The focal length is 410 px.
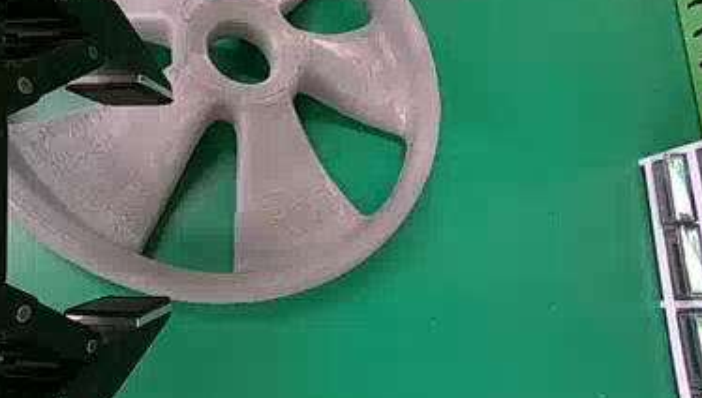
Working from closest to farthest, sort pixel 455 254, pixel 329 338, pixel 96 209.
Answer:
1. pixel 96 209
2. pixel 329 338
3. pixel 455 254

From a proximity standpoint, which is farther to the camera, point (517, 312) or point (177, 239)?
point (517, 312)

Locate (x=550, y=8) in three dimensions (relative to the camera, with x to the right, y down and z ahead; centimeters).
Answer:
(23.1, -22.0, 46.7)

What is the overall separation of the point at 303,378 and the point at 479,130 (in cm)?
26.0

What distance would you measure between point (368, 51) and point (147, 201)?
181 mm

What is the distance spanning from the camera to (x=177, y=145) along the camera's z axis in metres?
0.228

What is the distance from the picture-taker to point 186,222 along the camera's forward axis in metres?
0.242

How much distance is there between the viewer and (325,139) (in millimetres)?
299

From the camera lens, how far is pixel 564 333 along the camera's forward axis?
358mm

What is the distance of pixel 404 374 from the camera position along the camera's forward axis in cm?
28.5

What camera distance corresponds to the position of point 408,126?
306mm

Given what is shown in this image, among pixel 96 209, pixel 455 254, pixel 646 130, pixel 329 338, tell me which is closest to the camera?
pixel 96 209

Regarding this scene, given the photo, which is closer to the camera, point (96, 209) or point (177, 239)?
point (96, 209)

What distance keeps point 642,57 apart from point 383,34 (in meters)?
0.421

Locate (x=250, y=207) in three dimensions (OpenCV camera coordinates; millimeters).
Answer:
(-61, 5, 247)

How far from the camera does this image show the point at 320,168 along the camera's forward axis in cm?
27.1

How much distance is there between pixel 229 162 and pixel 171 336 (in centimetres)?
11.0

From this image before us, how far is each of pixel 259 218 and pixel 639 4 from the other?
610 mm

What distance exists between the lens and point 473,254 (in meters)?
0.337

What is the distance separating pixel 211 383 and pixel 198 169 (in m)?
0.128

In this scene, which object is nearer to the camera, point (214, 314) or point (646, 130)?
point (214, 314)

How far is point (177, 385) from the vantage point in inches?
8.87

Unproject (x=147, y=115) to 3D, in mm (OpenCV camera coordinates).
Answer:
(-113, -47, 224)
